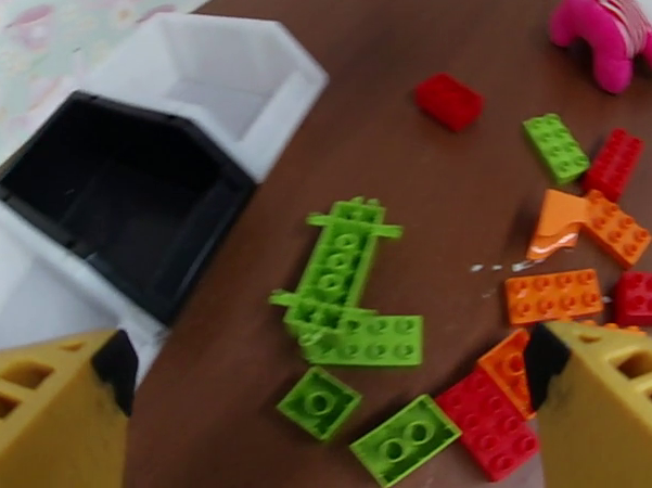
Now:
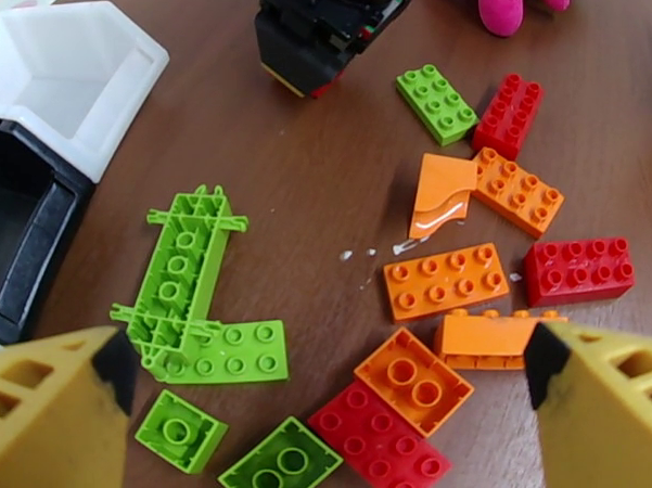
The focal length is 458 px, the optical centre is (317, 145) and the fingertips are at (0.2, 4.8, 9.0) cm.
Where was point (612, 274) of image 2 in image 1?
out of view
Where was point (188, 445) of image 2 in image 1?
[325, 416]
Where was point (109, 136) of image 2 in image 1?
[275, 143]
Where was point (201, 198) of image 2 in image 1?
[360, 208]
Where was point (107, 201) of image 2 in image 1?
[262, 200]
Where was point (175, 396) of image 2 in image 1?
[321, 373]
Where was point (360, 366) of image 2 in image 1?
[483, 357]
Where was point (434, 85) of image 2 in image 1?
[555, 132]
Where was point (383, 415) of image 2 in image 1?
[497, 399]
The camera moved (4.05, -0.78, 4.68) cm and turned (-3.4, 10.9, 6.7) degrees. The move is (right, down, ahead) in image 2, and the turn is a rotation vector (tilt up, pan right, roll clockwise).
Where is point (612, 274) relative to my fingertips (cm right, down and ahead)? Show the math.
Same point in image 1: out of view, so can't triangulate
Depth by eye ≈ 20.5 cm
Right of the camera ≈ 16.5 cm
Down from the camera ≈ 7.3 cm
Offset = (right, down, depth) - fingertips = (16.5, 7.3, 20.5) - (0.2, 4.8, 9.0) = (16.3, 2.5, 11.5) cm
Between the fingers? no
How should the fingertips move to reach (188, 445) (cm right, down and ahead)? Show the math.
Same point in image 1: (325, 416)
Lens distortion: too large to triangulate
Depth by eye ≈ 17.4 cm
Right of the camera ≈ -6.2 cm
Down from the camera ≈ 14.4 cm
Offset = (right, down, depth) - fingertips = (-6.2, 14.4, 17.4) - (0.2, 4.8, 9.0) = (-6.4, 9.6, 8.4) cm
Between the fingers? no
